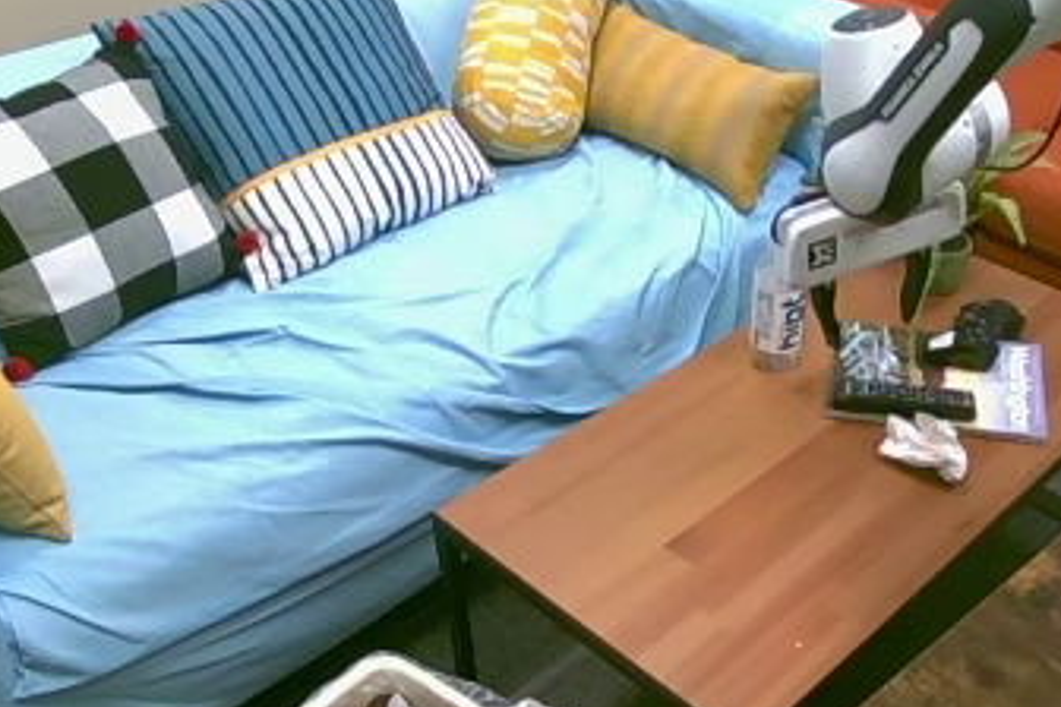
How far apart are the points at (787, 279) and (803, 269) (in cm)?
1.8
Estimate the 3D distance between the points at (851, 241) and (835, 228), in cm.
2.6
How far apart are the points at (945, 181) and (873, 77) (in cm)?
11.9
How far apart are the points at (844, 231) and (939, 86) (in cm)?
28.6
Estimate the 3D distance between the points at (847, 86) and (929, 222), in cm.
19.9
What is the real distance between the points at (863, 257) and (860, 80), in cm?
19.8
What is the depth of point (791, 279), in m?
1.211
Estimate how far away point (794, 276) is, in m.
1.209
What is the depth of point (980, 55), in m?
0.900
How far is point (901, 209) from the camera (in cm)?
102.4
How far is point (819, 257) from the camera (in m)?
1.208
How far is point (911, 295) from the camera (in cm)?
129.9
